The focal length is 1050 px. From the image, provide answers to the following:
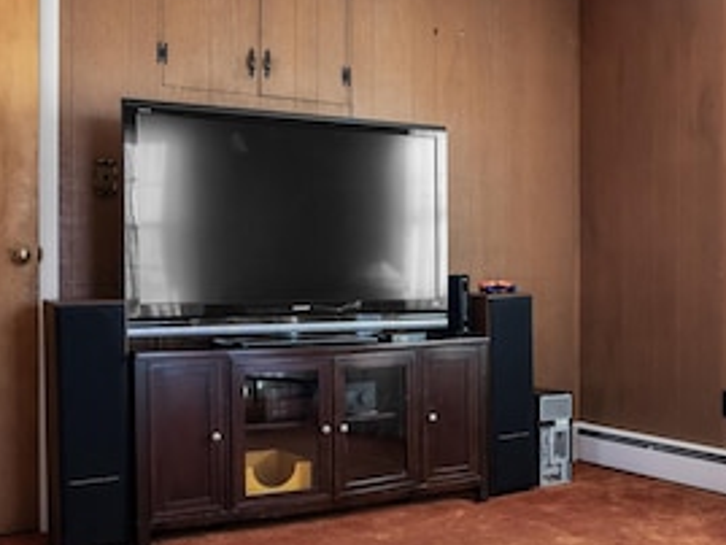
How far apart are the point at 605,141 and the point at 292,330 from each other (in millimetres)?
1881

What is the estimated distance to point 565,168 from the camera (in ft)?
17.0

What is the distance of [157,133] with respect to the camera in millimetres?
3959

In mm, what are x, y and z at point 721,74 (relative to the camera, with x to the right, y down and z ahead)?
(1528, -849, 4322)

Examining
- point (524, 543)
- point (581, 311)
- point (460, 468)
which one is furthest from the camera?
point (581, 311)

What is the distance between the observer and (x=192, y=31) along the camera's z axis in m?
4.35

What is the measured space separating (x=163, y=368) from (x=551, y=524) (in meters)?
1.51

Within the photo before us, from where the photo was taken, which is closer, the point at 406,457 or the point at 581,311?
the point at 406,457

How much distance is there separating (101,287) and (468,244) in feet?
5.48

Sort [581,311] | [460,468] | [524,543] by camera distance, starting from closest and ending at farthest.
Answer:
[524,543]
[460,468]
[581,311]

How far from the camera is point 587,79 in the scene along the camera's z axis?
17.0 ft

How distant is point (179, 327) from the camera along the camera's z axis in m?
3.99

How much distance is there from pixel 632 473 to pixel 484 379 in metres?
0.96

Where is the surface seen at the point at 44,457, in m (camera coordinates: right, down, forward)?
(-1.13, 0.67, 4.02)

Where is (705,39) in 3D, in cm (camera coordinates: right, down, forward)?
(149, -102, 442)

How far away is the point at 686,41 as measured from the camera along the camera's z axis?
4.51 metres

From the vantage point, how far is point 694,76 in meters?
4.47

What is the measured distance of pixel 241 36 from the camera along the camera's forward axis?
14.5 feet

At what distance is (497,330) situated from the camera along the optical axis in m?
4.44

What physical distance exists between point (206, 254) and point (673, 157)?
6.85 ft

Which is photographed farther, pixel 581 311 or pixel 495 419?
pixel 581 311

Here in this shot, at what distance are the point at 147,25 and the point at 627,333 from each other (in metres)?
2.50
